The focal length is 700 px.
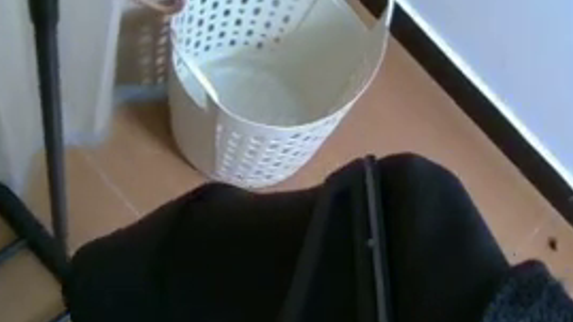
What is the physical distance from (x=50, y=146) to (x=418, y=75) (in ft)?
3.69

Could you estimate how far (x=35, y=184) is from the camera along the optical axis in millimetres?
1423

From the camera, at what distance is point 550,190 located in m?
1.71

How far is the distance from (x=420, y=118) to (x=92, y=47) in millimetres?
849

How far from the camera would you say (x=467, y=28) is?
1.67 metres

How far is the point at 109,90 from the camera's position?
136.5 centimetres

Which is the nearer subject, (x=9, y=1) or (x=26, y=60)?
(x=9, y=1)

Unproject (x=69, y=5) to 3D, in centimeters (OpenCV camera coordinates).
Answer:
(-33.6, -24.0, 113.0)

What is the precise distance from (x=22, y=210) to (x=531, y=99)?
1.15m

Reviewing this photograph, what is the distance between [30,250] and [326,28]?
74.8 cm

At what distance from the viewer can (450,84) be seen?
178.6cm

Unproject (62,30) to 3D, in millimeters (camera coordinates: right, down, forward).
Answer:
(-361, -209, 1178)

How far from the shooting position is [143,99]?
1581 mm

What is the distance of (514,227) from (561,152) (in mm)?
213

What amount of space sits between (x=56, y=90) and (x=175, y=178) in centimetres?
68.8

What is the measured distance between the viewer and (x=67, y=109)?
1.38 meters

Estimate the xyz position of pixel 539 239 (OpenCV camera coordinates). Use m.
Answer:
(0.621, 0.193, 1.656)

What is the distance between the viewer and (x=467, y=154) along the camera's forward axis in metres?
1.73

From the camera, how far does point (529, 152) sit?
170.2 cm
